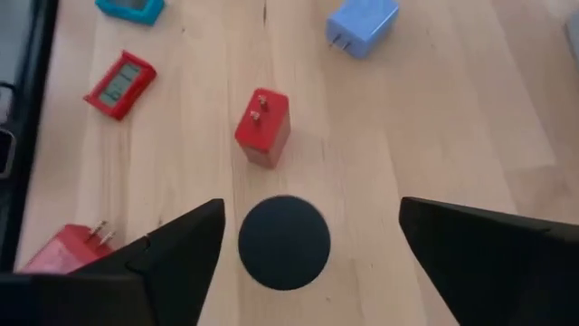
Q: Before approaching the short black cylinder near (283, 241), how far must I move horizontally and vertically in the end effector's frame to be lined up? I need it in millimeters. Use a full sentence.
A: To line the gripper up with the short black cylinder near (283, 241) in its own frame, it should move 13 mm left and 31 mm down.
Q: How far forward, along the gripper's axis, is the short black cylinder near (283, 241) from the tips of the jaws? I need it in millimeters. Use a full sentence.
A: In the pointing direction, the distance still to close between the jaws and the short black cylinder near (283, 241) is 26 mm.
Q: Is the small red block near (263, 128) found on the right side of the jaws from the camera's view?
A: Nope.
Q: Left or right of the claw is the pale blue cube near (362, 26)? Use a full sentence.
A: Aligning the TCP with the pale blue cube near (362, 26) requires a shift to the right.
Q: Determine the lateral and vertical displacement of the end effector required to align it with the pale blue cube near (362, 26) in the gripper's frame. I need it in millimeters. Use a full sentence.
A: In the gripper's frame, pointing the fingers straight at the pale blue cube near (362, 26) calls for a shift of 56 mm right and 78 mm up.
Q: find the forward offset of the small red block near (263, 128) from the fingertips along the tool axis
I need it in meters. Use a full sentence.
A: To be level with the small red block near (263, 128), the gripper must still advance 0.114 m.
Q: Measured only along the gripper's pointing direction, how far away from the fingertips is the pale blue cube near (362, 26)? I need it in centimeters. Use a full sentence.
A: Ignoring sideways offset, the pale blue cube near (362, 26) is ahead of the fingertips along the gripper's pointing direction by 20.1 cm.
